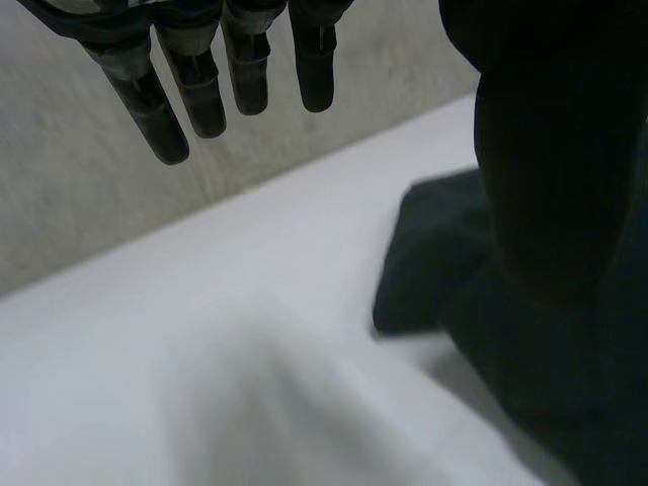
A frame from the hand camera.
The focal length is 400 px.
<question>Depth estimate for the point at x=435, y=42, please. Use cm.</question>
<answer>around 81.4 centimetres</answer>
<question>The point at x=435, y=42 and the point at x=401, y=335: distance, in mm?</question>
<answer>around 749 millimetres</answer>
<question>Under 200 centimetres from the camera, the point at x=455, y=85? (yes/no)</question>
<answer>yes</answer>
